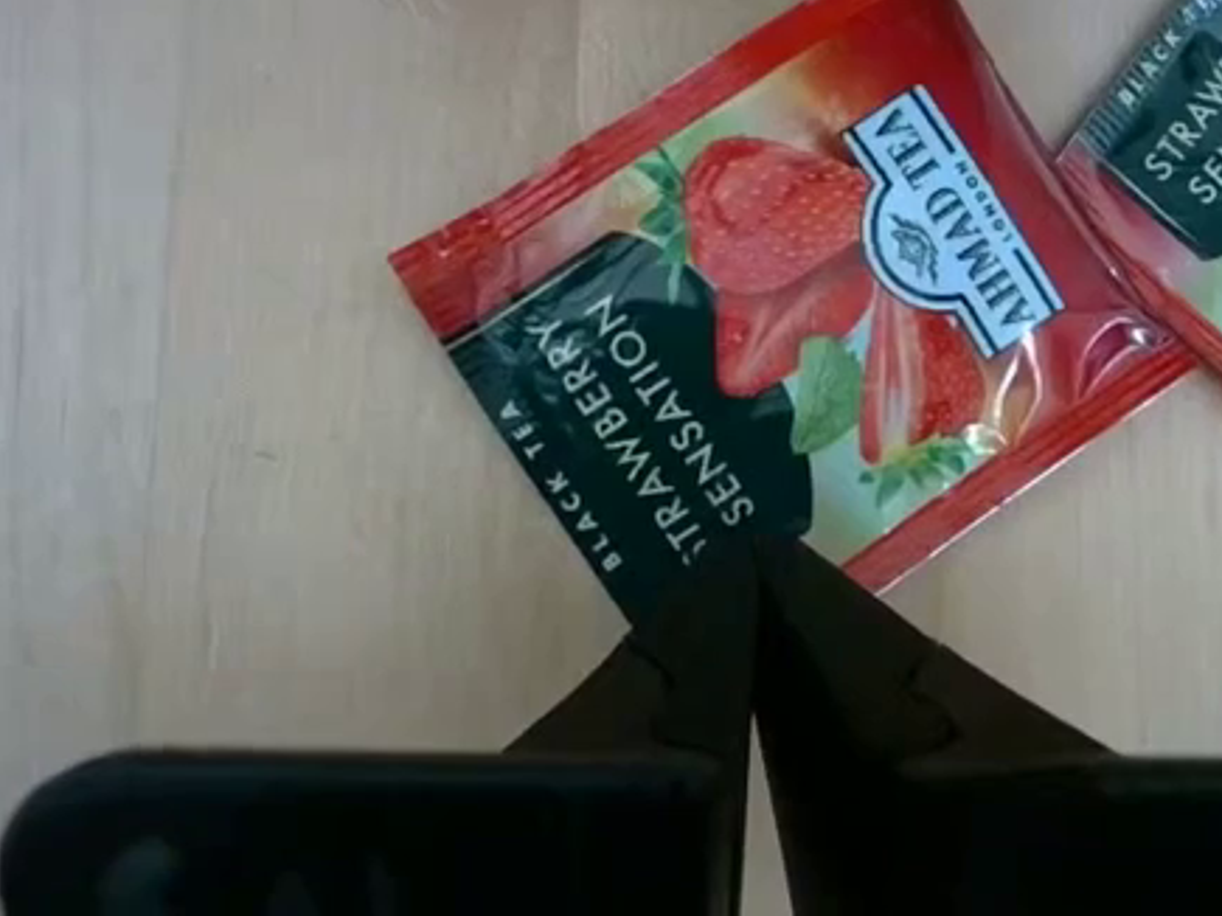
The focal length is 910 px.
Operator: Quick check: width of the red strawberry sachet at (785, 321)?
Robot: 7.5 centimetres
